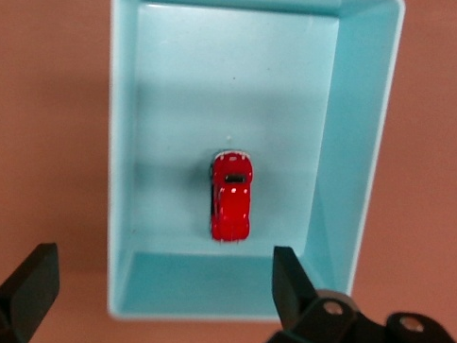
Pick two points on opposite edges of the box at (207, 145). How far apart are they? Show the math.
True size: about 24.4 cm
Endpoints: (109, 144), (378, 148)
Apparent size = sqrt((378 - 109)^2 + (148 - 144)^2) = 269 px
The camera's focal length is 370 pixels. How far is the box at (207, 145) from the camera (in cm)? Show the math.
Distance from the camera = focal length * true size / apparent size = 370 * 24.4 / 269 = 33.6 cm
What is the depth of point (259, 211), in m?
0.445
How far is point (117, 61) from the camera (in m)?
0.314
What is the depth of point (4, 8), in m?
0.381
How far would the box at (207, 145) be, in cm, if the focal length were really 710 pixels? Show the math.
Distance from the camera = focal length * true size / apparent size = 710 * 24.4 / 269 = 64.4 cm
